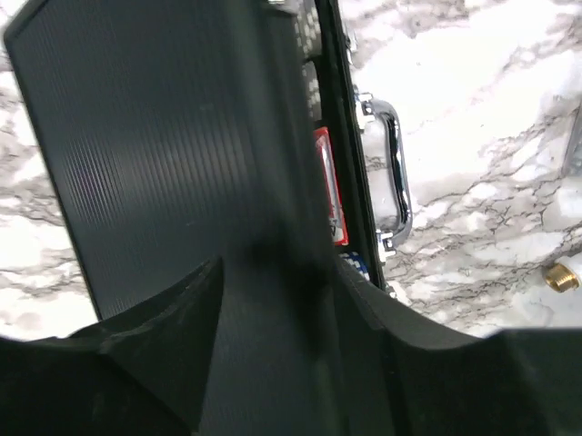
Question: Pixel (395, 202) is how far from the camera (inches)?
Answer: 11.8 in

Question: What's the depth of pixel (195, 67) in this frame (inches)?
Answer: 5.5 in

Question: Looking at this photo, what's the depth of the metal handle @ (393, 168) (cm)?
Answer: 29.0 cm

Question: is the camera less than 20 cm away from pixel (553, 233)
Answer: no

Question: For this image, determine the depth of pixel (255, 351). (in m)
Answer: 0.163 m

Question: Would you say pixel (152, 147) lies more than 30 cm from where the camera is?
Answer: no

